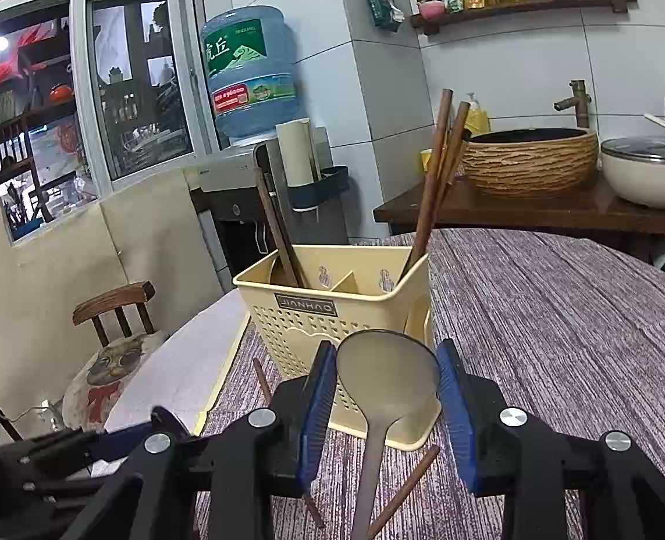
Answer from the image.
[request] How far into the scene is the grey metal spoon seen at 385,377, counting from the camera? Roughly is fine. Reply in plain English.
[reply] Somewhere near 12 centimetres.
[request] Estimate depth: the woven basin seen at 529,160. Roughly is fine. Reply in plain English.
[reply] 66 centimetres.
[request] Camera-to-white pot seen at 658,170 range? Roughly is fine. Reply in plain English.
[reply] Estimated at 45 centimetres.
[request] What's the camera depth reading for the purple striped cloth seen at 588,348? Roughly is fine. Reply in plain English.
[reply] Around 29 centimetres.
[request] How far is pixel 582,206 away from the purple striped cloth seen at 588,348? Roughly is fine. Reply in plain English.
[reply] approx 49 centimetres
[request] I want to know how far the grey metal spoon seen at 385,377 is from the white pot seen at 658,170. Roughly is fine. Reply in plain English.
[reply] I get 71 centimetres.
[request] Looking at this photo, is pixel 582,206 farther from the camera than pixel 349,103?
[reply] Nope
[request] whats closer to the camera pixel 569,40 or pixel 181,364
Reply in plain English.
[reply] Pixel 181,364.
